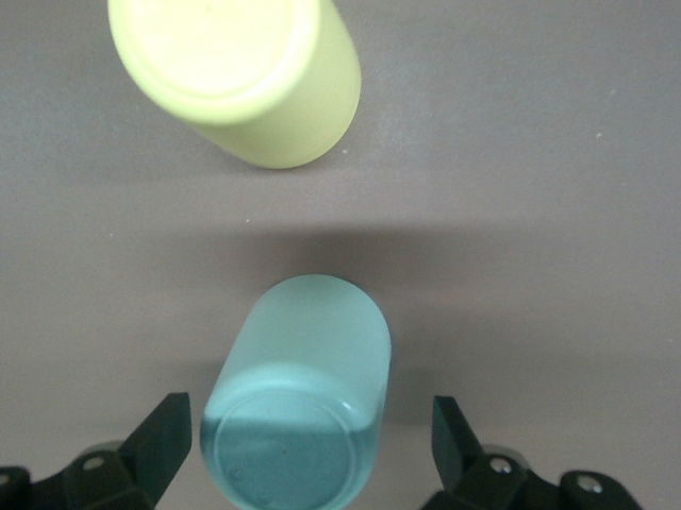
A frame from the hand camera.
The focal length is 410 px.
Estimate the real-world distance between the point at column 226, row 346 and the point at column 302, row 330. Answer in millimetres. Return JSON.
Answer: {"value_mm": 80}
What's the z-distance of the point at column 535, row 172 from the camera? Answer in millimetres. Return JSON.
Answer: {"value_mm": 185}
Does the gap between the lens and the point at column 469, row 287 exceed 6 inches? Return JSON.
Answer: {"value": true}
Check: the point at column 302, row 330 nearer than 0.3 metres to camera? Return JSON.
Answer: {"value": true}
